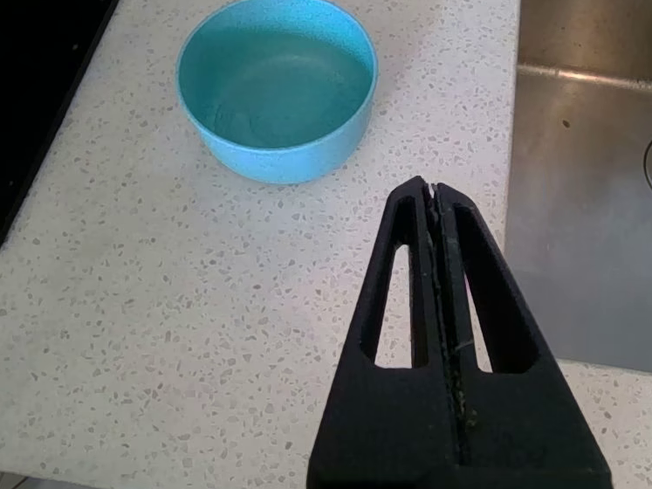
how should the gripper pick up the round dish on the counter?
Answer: pinch its rim gently, keep it level
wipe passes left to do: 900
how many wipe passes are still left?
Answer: there are 900 wipe passes left to do.
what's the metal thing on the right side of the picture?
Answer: a stainless steel sink
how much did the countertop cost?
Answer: i can't tell what the countertop cost from a photo.
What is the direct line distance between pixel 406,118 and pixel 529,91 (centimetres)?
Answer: About 21.4 cm.
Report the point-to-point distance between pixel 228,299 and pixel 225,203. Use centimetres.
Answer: Somewhere around 5.8 cm.
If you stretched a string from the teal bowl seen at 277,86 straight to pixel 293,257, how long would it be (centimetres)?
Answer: They're about 10.8 cm apart.
